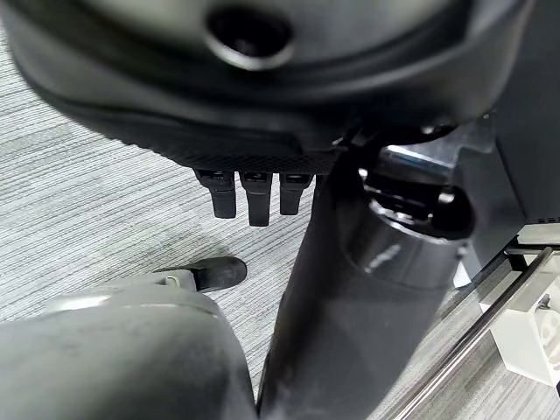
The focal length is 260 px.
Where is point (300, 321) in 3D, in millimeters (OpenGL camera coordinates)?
(2, -30, -79)

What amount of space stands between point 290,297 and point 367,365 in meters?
0.028

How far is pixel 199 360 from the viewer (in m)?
0.083

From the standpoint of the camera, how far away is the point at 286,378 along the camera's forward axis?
0.290 ft

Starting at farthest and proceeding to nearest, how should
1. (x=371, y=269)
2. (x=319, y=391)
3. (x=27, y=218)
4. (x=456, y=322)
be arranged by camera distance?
(x=456, y=322), (x=27, y=218), (x=319, y=391), (x=371, y=269)

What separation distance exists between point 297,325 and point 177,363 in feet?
0.119

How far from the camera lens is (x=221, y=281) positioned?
0.550 meters

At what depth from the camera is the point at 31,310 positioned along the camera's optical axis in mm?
460

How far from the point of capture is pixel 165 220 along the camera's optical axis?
546mm

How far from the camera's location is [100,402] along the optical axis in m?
0.050

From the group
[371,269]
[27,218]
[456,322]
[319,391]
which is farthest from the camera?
[456,322]

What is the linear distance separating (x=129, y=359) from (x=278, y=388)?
0.054 m

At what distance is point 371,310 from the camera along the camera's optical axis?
0.066m

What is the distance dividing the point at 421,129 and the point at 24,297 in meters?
0.654

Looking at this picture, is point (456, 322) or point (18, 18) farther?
point (456, 322)

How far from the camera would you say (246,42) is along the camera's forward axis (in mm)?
47

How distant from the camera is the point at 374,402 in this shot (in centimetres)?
8.3

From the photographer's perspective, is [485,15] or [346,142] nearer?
[485,15]

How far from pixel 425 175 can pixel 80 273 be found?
0.610m

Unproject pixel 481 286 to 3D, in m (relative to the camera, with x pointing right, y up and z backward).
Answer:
(0.653, -0.230, -0.918)

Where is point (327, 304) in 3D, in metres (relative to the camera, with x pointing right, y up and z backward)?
(0.009, -0.022, -0.070)
